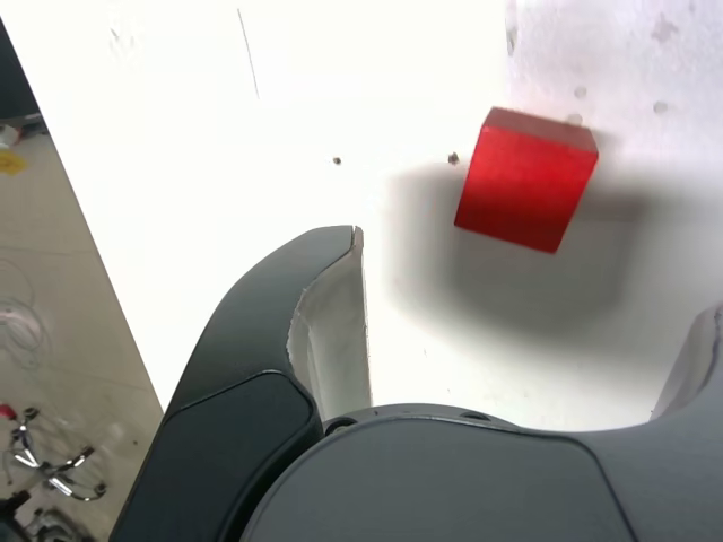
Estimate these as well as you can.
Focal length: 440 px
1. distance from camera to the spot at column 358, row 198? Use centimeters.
The spot at column 358, row 198 sits 22.9 centimeters from the camera.
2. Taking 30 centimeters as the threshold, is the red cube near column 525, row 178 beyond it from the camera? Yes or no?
No
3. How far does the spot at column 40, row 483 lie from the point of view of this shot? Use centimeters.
Seen from the camera, the spot at column 40, row 483 lies at a depth of 241.7 centimeters.
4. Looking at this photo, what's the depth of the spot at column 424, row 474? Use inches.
The spot at column 424, row 474 has a depth from the camera of 2.1 inches.
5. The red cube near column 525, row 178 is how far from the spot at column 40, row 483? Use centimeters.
Between the spot at column 40, row 483 and the red cube near column 525, row 178, the distance is 314.2 centimeters.
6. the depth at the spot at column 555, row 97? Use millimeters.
The estimated depth of the spot at column 555, row 97 from the camera is 177 millimeters.
